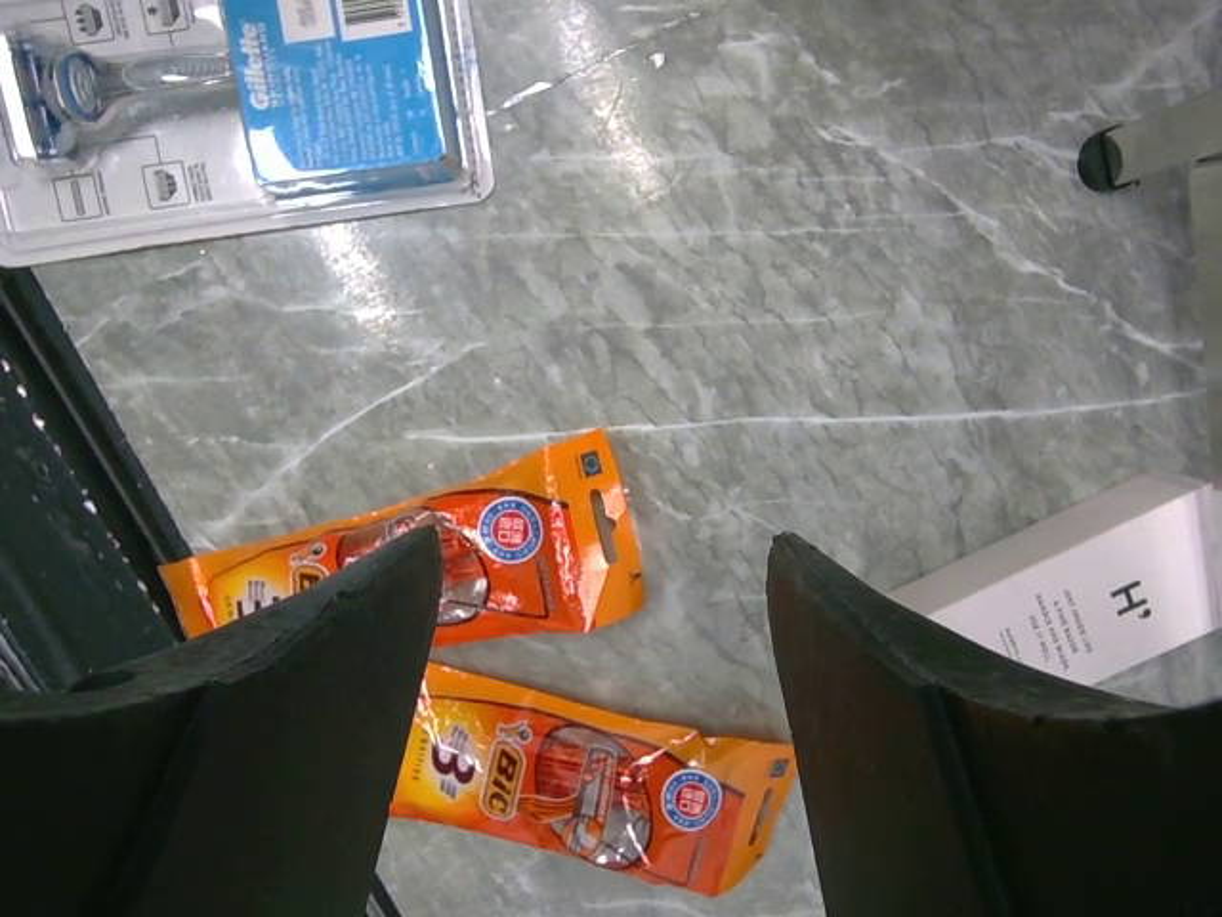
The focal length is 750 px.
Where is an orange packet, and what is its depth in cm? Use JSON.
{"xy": [659, 803], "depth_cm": 30.6}
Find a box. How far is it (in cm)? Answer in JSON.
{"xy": [1096, 591], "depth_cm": 28.3}
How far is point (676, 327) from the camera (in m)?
0.298
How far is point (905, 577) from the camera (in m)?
0.316
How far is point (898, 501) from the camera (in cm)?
31.1
